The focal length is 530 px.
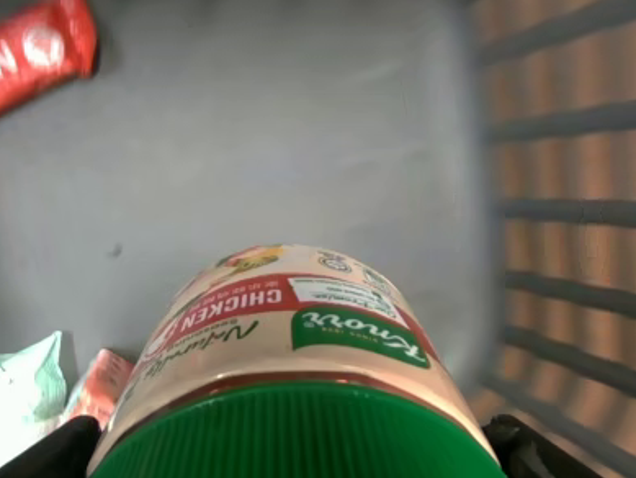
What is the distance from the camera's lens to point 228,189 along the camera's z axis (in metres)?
0.240

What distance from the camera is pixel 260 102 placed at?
239 mm

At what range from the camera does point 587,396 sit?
221 mm

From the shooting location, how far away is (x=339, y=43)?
9.64 inches

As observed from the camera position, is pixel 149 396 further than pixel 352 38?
No

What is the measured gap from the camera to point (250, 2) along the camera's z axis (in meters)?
0.231

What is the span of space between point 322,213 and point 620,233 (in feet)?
0.402

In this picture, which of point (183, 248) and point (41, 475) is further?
point (183, 248)

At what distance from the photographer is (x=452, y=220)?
27.2 cm

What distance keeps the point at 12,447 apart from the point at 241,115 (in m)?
0.165

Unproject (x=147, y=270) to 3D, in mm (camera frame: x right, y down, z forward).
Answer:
(-76, 14, 233)

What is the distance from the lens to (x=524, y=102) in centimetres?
23.0

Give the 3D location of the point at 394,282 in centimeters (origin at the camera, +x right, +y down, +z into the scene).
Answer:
(3.8, 2.2, 26.7)

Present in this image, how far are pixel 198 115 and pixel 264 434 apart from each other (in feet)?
0.638

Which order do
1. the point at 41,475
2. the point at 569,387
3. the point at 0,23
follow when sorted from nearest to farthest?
the point at 41,475 → the point at 0,23 → the point at 569,387

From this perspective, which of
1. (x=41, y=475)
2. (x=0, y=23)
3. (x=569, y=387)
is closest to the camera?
(x=41, y=475)

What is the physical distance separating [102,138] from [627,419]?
0.238m

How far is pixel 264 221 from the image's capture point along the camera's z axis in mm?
245

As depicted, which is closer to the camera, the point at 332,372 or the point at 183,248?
the point at 332,372

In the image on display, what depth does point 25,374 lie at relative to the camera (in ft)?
0.674

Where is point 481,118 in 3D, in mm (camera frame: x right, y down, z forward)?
(77, -56, 254)

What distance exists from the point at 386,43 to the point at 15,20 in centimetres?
15.6

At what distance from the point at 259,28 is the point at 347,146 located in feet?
0.214
